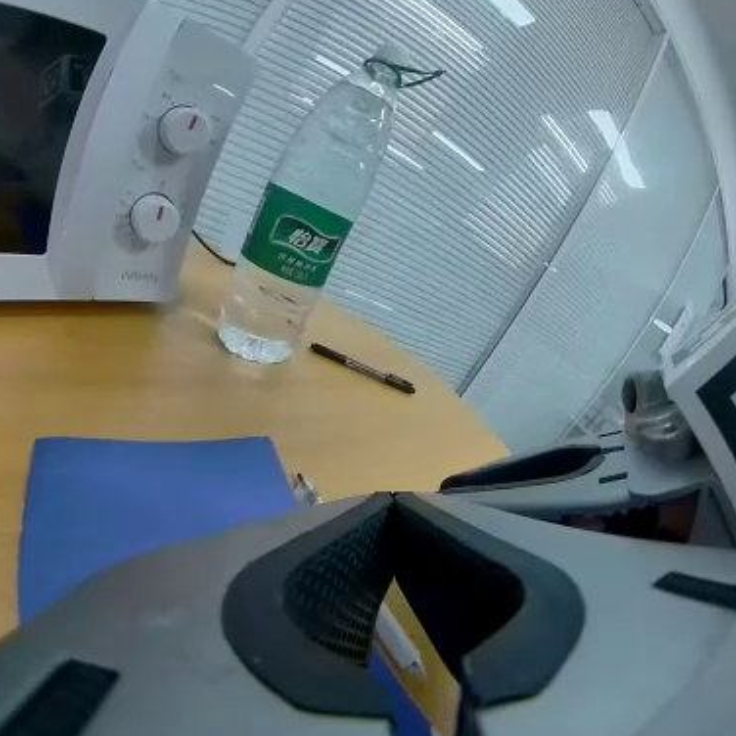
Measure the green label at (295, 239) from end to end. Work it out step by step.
Actual size ~ 7.8 cm
Opposite edges: (253, 219), (333, 257)
Size in pixels = sqrt((333 - 253)**2 + (257 - 219)**2) = 89 px
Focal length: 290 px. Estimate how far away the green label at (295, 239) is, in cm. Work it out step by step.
Depth = focal length * actual size / size in pixels = 290 * 7.8 / 89 = 25.4 cm
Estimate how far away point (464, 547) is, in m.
0.07
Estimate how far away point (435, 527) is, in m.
0.08
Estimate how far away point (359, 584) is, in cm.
7.5
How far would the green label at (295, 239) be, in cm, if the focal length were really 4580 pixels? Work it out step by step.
Depth = focal length * actual size / size in pixels = 4580 * 7.8 / 89 = 401.4 cm
